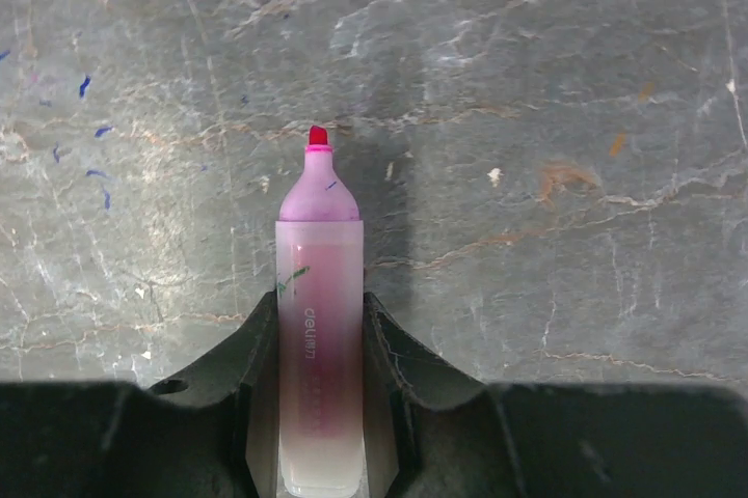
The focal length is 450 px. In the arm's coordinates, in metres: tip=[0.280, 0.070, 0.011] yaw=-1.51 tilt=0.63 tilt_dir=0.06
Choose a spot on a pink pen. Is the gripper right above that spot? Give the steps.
Pink pen: pixel (319, 259)
Where the gripper would land: (323, 300)
Gap right in the picture ~ -0.001 m
Gap up in the picture ~ 0.020 m
Picture right, in the arm's axes = (cos(yaw), sin(yaw)) = (cos(-1.51), sin(-1.51)) = (0.061, -0.998)
Picture up, in the arm's axes = (-sin(yaw), cos(yaw)) = (0.998, 0.061)
Move = gap right * picture right + gap up * picture up = -0.001 * (0.061, -0.998) + 0.020 * (0.998, 0.061) = (0.020, 0.002) m
New position = tip + move = (0.280, 0.070) + (0.020, 0.002) = (0.300, 0.072) m
Length of the move = sqrt(0.020**2 + 0.002**2) = 0.02010 m
Lined up (within 0.02 m)? 0.02010 >= 0.02, so no
